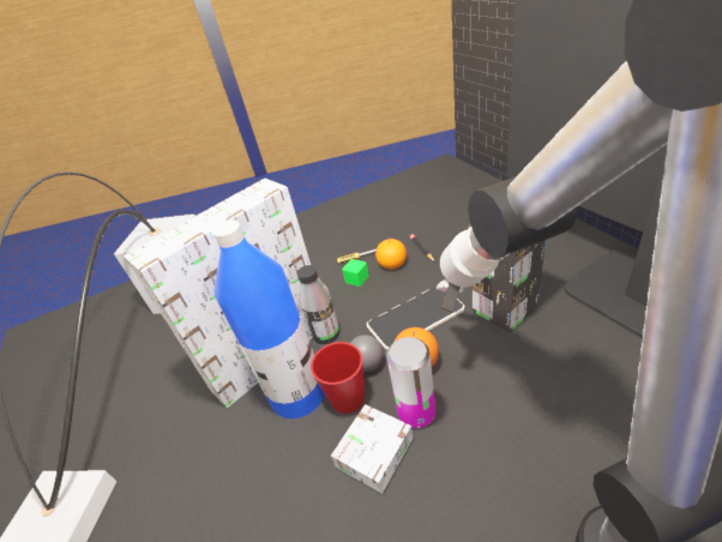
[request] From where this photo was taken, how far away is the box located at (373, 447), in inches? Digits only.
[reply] 21.6
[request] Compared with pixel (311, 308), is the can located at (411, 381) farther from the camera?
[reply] no
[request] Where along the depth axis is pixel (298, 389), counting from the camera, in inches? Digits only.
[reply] 23.7
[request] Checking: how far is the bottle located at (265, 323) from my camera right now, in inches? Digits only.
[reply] 20.3
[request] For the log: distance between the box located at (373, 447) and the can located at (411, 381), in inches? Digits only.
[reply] 4.1
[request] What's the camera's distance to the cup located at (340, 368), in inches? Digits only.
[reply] 25.5
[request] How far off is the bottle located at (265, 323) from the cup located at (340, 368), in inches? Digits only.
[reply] 6.9
